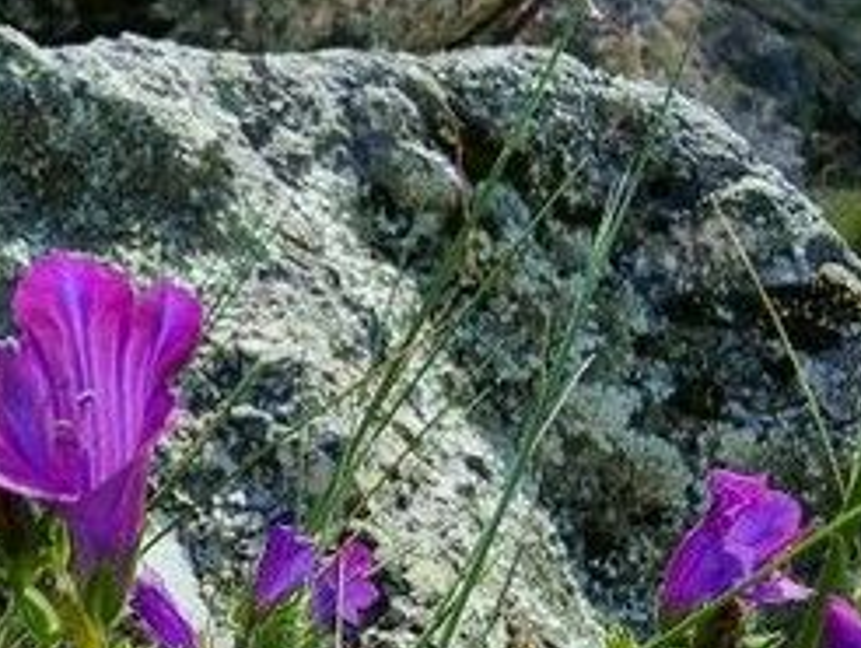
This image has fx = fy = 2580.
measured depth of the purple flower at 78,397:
0.249 metres
